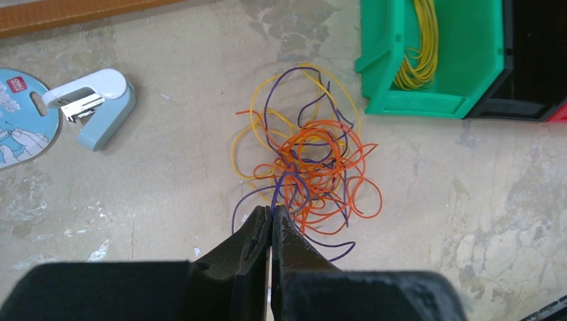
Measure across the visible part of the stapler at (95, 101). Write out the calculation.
Actual size ~ 6.1 cm
Edges: (72, 122), (124, 76)
Size in the image = sqrt((124 - 72)**2 + (122 - 76)**2) = 69 px
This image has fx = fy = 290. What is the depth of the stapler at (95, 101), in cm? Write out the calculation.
Depth = focal length * actual size / size in the image = 290 * 6.1 / 69 = 25.6 cm
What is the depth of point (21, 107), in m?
0.242
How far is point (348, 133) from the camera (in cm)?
31.4
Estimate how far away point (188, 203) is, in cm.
27.6
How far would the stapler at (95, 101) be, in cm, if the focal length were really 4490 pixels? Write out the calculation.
Depth = focal length * actual size / size in the image = 4490 * 6.1 / 69 = 396.9 cm
